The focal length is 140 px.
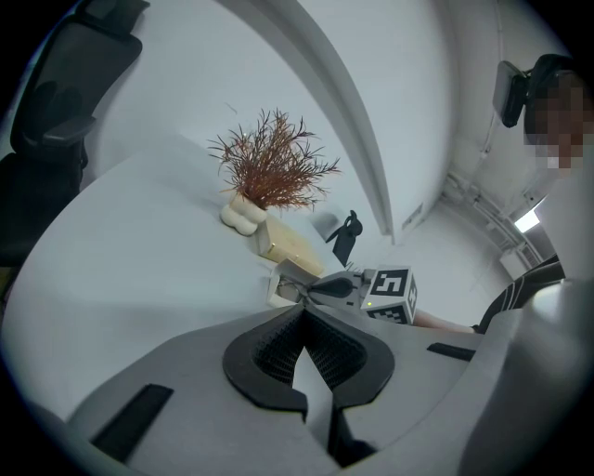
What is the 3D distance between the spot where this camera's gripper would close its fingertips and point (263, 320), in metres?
0.044

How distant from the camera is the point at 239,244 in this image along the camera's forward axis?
287 mm

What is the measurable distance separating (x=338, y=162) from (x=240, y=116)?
26.89 inches

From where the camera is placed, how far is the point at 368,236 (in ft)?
6.451

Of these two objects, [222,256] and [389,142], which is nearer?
[222,256]

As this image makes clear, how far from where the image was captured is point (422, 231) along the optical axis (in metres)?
2.301

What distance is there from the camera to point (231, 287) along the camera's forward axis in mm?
196

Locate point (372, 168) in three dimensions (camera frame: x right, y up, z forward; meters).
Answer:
(0.629, 0.593, 1.067)

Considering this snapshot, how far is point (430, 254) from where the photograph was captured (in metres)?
2.114

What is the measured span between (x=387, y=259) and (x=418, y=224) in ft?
3.212

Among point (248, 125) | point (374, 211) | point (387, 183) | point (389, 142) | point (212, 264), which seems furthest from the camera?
point (374, 211)

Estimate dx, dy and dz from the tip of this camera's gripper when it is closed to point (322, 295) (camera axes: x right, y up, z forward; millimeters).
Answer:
(36, -61, 152)

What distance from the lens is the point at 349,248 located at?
127.9cm

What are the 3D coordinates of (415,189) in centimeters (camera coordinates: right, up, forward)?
(142.5, 59.2, 139.7)

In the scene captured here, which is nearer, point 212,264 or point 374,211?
point 212,264

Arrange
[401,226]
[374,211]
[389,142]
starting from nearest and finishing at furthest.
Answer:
[389,142]
[374,211]
[401,226]

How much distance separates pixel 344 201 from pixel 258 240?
3.523 ft

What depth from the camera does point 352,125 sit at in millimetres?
747

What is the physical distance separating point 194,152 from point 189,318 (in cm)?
61.0

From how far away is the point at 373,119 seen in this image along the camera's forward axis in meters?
0.614

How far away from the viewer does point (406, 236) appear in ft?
8.077

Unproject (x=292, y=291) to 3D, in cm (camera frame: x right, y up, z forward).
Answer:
(-1.4, -11.0, 27.1)

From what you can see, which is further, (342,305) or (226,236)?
(226,236)

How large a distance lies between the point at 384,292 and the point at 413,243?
307.0 centimetres

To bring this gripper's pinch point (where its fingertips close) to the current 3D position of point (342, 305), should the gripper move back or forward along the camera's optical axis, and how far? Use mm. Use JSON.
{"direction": "forward", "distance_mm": 118}

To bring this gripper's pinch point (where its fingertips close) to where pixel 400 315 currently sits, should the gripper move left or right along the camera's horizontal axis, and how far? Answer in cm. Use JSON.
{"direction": "right", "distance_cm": 13.2}

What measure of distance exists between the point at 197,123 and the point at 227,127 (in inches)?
5.61
